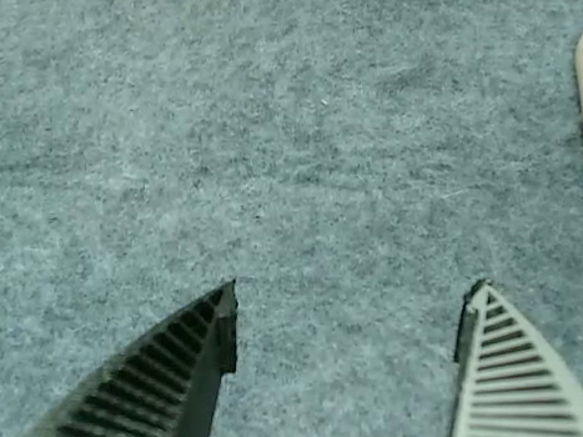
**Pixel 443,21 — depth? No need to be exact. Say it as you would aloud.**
nineteen centimetres

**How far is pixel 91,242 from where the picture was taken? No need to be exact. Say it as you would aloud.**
eighteen centimetres

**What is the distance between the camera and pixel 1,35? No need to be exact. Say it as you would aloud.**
twenty-one centimetres

